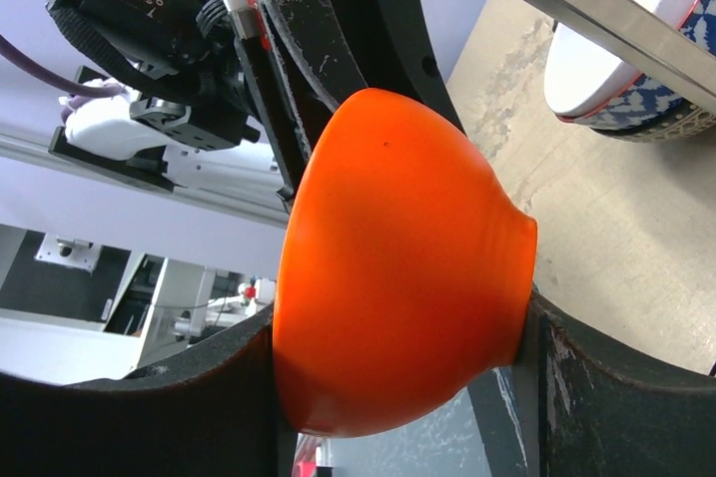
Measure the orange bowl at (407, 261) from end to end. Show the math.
Physical size ≈ 8.5 cm
Opposite edges: (375, 433), (436, 114)
Apparent size = √((436 - 375)² + (433 - 114)²) = 325 px
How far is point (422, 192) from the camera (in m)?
0.10
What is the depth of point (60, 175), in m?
0.85
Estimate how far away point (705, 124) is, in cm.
22.0
